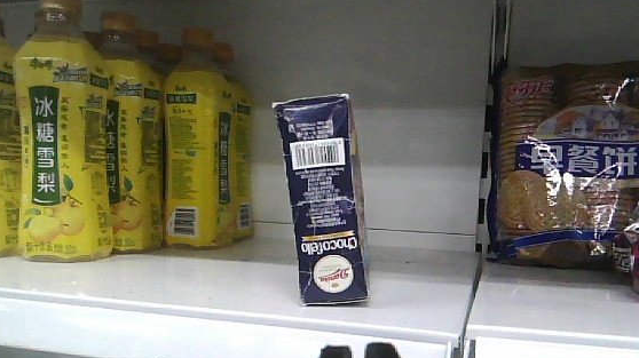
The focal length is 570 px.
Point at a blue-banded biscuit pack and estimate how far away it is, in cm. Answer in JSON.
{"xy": [315, 125], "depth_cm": 32.0}
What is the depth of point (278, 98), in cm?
64.4
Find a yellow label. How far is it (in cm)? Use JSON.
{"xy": [61, 73], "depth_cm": 43.6}
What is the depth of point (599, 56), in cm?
54.8
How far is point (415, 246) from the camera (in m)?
0.632
